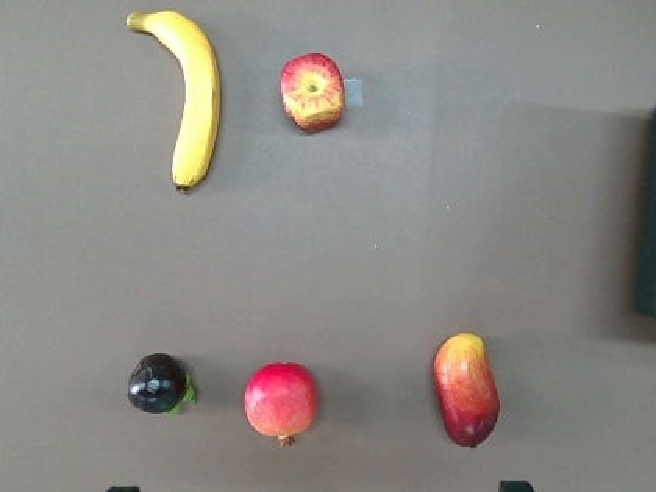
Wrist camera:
What's the z-distance of the banana at <191, 91> from the camera?
=> 63.8 cm
I want to know how far the spot at pixel <99, 117> is from the camera.
=> 67.2 cm
Distance of the spot at pixel <563, 364> from camera < 100 cm? Reply YES or NO.
=> YES
I want to know how far the spot at pixel <563, 364> is from the banana at <191, 91>.
=> 50.2 cm
Give me the depth of the spot at pixel <544, 105>.
=> 65.6 cm
please estimate depth for the spot at pixel <492, 99>
=> 65.8 cm
